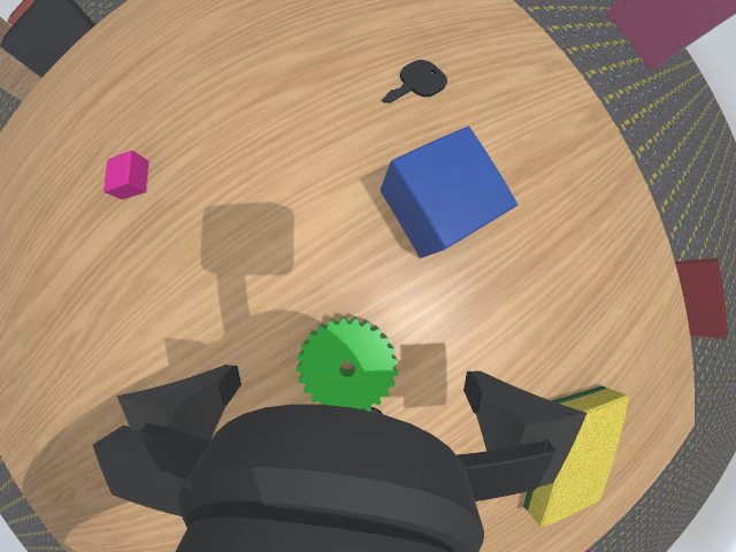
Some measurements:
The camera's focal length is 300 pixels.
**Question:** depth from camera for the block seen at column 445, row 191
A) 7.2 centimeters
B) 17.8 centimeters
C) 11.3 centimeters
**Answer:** C

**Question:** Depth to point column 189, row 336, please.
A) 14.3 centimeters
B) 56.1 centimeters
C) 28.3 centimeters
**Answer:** A

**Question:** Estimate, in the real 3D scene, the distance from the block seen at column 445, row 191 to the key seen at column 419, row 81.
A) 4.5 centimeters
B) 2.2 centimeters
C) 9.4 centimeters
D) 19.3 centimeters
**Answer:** C

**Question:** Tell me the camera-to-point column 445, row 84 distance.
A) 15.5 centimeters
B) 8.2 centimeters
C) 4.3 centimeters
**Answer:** A

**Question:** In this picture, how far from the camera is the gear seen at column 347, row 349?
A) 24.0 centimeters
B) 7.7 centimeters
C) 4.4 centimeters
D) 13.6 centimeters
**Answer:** D

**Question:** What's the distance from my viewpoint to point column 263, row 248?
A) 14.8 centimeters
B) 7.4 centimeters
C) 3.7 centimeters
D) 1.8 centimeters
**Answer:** A

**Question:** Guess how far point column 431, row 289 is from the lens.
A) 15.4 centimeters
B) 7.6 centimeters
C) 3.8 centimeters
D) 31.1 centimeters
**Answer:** A

